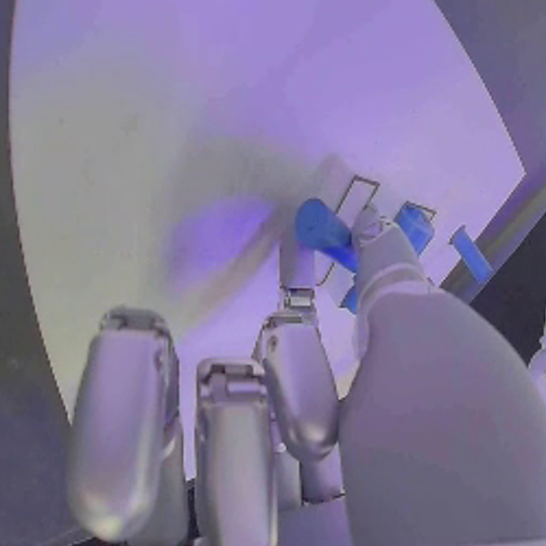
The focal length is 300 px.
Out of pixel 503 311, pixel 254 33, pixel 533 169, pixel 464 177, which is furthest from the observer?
pixel 503 311

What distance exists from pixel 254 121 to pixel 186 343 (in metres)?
0.10

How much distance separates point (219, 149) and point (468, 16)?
4.84 inches

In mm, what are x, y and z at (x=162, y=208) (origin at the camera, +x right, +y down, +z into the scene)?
(-38, -18, 100)

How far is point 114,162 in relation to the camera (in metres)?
0.08

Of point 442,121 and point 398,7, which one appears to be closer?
point 398,7

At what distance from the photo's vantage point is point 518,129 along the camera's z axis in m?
0.18

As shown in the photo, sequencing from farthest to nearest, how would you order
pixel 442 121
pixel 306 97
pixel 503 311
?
pixel 503 311
pixel 442 121
pixel 306 97

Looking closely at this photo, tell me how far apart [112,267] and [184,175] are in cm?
3.7

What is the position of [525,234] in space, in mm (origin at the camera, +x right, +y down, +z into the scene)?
(561, -92, 508)

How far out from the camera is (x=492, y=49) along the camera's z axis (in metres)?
0.12

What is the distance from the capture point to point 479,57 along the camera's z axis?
0.12 m

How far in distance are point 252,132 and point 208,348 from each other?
102mm

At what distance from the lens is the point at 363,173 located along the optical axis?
13.8 centimetres

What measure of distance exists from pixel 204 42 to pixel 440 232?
0.718 ft

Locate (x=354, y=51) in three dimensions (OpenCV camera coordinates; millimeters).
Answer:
(26, -65, 95)

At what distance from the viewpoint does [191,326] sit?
0.481ft

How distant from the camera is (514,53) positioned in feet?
0.41

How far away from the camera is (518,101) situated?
0.522 ft

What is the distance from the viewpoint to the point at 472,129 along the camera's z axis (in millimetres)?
156

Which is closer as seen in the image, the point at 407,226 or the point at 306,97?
the point at 306,97

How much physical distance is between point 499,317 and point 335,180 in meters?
0.72
